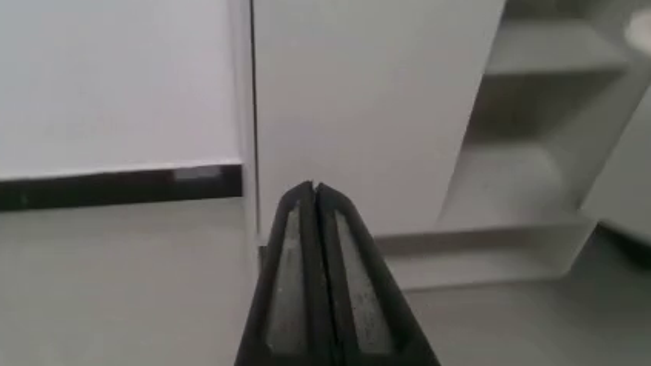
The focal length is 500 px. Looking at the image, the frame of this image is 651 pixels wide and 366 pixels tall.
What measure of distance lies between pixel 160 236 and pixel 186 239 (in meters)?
0.041

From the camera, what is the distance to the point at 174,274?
691 millimetres

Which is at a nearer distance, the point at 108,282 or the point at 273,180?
the point at 273,180

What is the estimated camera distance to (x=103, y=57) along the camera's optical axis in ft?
2.133

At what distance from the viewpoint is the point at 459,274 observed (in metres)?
0.741

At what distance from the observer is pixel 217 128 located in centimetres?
74.8

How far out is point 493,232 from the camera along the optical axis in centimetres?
76.8

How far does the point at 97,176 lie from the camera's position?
2.435 feet

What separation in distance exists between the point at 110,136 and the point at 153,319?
10.93 inches

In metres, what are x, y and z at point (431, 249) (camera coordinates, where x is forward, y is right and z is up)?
(0.744, 0.151, -0.098)

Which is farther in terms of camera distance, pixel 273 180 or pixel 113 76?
pixel 113 76

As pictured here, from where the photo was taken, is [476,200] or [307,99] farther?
[476,200]

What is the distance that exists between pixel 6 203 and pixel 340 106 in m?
0.570

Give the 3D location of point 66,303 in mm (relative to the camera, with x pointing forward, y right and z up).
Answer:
(637, -352, -163)

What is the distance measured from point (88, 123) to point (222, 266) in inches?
11.11

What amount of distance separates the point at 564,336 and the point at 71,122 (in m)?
0.741

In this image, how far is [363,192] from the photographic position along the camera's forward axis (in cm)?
57.5

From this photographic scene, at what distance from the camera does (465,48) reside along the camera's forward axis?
487 mm

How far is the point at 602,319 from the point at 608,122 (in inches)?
11.18

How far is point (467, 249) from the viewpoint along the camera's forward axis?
0.755 meters

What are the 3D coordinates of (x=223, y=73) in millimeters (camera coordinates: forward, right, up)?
(698, -143, 152)
